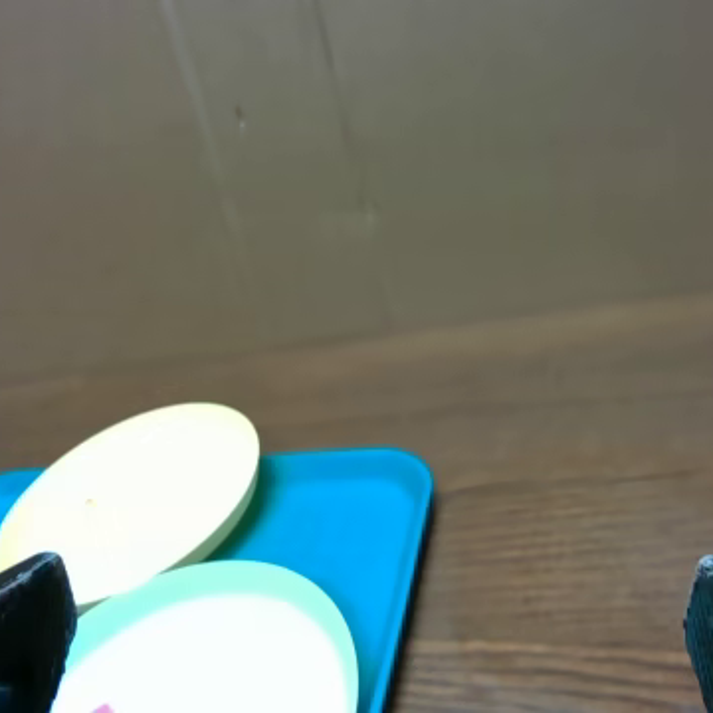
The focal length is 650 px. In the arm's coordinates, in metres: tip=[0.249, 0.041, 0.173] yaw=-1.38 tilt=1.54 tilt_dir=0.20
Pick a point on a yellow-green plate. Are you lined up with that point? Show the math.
Yellow-green plate: at (135, 494)
Spot straight below the gripper: below the picture
Offset right in the picture ≈ -0.227 m
Offset up in the picture ≈ 0.305 m
Picture right, in the arm's axes = (cos(yaw), sin(yaw)) = (cos(-1.38), sin(-1.38)) = (0.190, -0.982)
Picture up, in the arm's axes = (-sin(yaw), cos(yaw)) = (0.982, 0.190)
Move = offset right × picture right + offset up × picture up = -0.227 × (0.190, -0.982) + 0.305 × (0.982, 0.190) = (0.256, 0.281) m
Goal = tip + move = (0.249, 0.041) + (0.256, 0.281) = (0.505, 0.322) m
Length of the move = √(0.256² + 0.281²) = 0.380 m
Lined up (within 0.02 m)? 0.380 ≥ 0.02, so no
